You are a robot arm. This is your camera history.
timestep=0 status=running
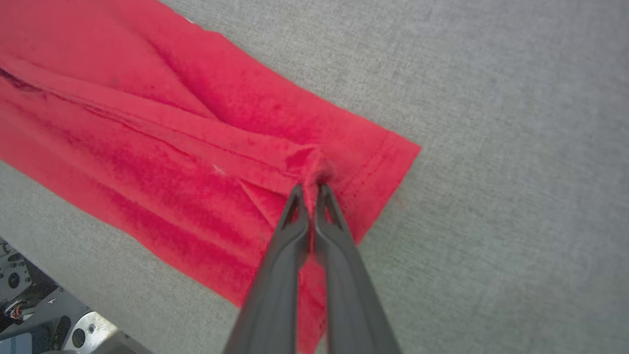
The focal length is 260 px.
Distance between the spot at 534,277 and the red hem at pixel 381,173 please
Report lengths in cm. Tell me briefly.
About 9.2 cm apart.
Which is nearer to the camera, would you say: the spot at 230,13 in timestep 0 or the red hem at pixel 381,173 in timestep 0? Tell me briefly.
The red hem at pixel 381,173 in timestep 0, by the look of it.
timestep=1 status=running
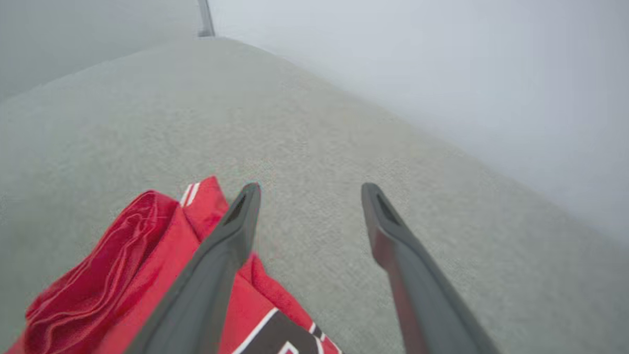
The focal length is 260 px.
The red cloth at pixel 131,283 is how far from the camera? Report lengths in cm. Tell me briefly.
The red cloth at pixel 131,283 sits about 16.1 cm away.
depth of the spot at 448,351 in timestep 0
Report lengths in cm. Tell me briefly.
It's about 12.7 cm away.
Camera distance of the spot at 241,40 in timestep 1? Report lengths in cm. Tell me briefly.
Depth: 87.4 cm.
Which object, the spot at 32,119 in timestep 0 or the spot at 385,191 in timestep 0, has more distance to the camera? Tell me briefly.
The more distant is the spot at 32,119 in timestep 0.
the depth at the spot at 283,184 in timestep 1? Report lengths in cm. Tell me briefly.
That's 26.3 cm.
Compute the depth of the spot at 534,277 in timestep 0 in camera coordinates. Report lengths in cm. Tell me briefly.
Its depth is about 12.5 cm.
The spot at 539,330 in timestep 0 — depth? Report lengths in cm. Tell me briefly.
Maybe 12.3 cm.
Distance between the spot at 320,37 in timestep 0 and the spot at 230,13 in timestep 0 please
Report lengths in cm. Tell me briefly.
It's about 6.1 cm.
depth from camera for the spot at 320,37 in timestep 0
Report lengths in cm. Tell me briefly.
I'd say 14.9 cm.
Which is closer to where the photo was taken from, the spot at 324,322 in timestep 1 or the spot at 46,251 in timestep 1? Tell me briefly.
The spot at 324,322 in timestep 1, I think.
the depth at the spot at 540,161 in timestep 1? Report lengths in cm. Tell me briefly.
The camera is 42.1 cm from the spot at 540,161 in timestep 1.
